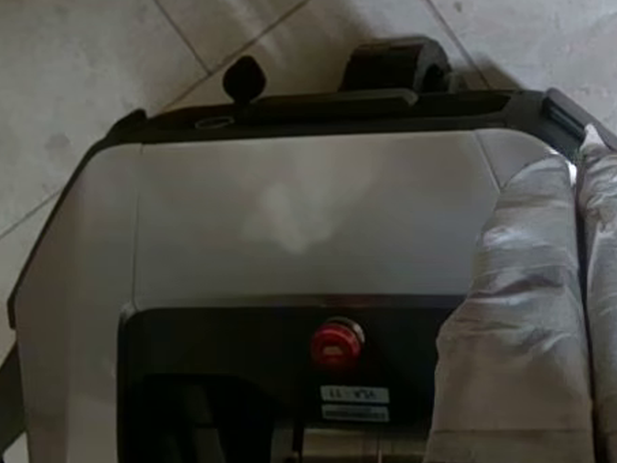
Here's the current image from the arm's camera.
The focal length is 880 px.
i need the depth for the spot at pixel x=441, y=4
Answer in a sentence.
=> I'd estimate 64.1cm.
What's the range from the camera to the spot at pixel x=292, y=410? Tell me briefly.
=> About 54.4cm.
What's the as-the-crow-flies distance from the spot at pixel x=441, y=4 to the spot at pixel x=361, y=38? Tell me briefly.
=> Best guess: 6.8cm.
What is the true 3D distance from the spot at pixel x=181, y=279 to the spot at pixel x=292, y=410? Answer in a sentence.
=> They're about 10.3cm apart.
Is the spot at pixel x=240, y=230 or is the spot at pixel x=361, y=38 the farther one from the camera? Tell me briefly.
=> Farther: the spot at pixel x=361, y=38
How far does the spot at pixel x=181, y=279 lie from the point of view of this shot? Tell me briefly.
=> 52.0cm.
